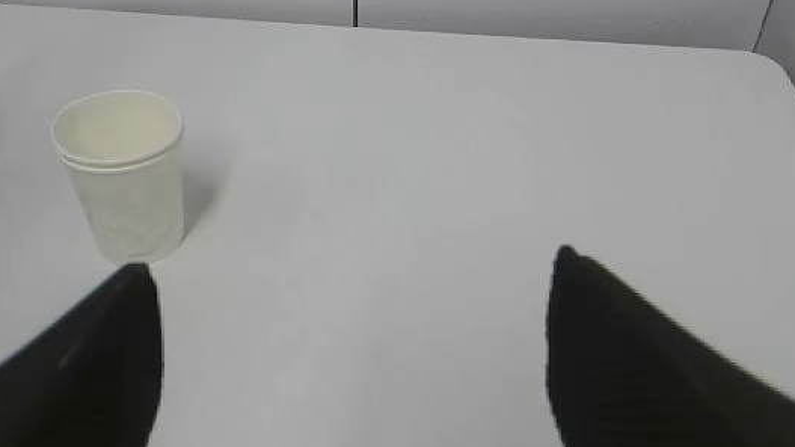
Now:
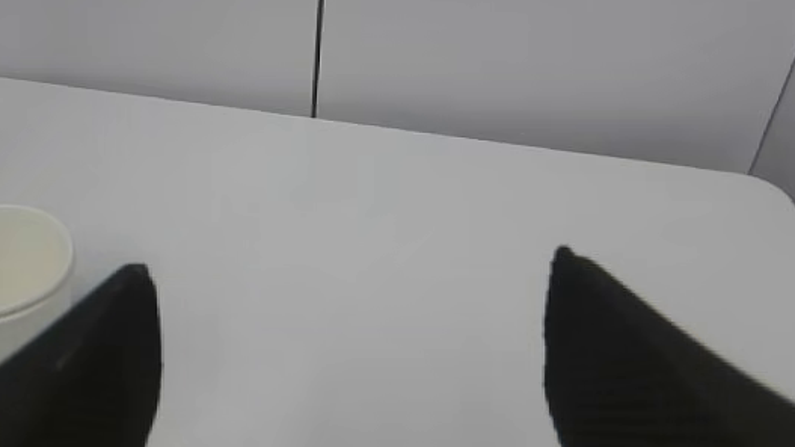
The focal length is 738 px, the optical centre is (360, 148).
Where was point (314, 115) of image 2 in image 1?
[356, 24]
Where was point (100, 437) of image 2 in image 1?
on the gripper
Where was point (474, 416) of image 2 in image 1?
[498, 239]
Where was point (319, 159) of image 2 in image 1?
[362, 58]
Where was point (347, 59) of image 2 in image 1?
out of view
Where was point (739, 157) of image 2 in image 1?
[744, 35]
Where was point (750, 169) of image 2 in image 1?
[756, 45]
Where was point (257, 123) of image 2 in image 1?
[307, 32]
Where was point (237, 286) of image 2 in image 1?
[302, 157]
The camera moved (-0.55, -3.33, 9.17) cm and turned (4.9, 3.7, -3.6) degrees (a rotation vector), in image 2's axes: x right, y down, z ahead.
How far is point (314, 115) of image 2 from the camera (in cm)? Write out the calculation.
In image 1: (356, 24)
Lens distortion: small
With the camera's turn undone = (356, 24) rotated by (-4.9, -3.7, 3.6) degrees = (314, 86)
Parallax in y = 86 - 115 = -29 px
Pixels from centre = 86 - 148 = -62 px
Depth = (focal length × move down - pixels from centre × move ahead) / parallax = (738 × (-3.33) - (-62) × 9.17) / (-29) = (-2457.54 - (-568.54)) / (-29) = -1889 / (-29) = 65.1 cm
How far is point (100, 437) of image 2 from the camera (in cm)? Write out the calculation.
In image 1: it moves with the camera, so can't triangulate
Estimated depth ≈ 9.4 cm
